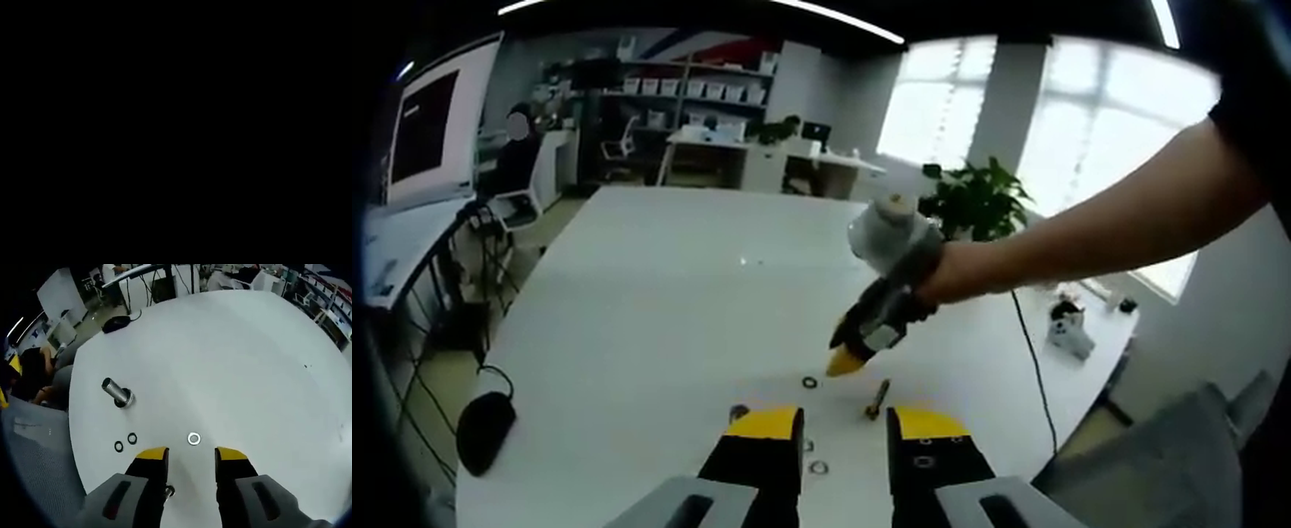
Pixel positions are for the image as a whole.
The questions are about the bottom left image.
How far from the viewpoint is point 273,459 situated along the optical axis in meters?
0.132

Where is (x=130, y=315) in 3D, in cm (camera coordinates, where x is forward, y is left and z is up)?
(37.6, 17.9, 30.1)

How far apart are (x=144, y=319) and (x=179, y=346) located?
0.665ft

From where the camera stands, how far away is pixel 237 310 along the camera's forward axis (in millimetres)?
305

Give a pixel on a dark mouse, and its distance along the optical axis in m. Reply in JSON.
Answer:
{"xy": [116, 323], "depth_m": 0.323}

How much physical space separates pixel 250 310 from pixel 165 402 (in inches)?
16.88

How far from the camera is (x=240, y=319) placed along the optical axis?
279mm

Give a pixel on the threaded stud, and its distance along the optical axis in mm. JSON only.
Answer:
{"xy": [117, 392], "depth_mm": 170}

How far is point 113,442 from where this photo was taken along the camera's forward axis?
185 mm

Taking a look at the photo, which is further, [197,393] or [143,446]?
[197,393]

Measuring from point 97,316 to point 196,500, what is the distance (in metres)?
4.123

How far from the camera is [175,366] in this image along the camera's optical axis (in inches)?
9.12

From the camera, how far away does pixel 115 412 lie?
0.208m

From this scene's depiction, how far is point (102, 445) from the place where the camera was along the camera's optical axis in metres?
0.184

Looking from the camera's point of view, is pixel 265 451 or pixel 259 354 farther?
pixel 259 354

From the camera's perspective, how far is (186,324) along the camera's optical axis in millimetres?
288

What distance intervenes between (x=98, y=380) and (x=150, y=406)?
0.160 m

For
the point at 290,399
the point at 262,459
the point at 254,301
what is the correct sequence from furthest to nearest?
the point at 254,301 > the point at 290,399 > the point at 262,459

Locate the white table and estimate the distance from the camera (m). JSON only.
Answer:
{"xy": [236, 358], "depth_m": 0.219}

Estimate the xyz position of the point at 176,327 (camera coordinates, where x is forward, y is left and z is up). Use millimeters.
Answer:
(287, 1, 175)

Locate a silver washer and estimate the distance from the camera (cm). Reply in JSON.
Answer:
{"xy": [193, 440], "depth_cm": 17.1}
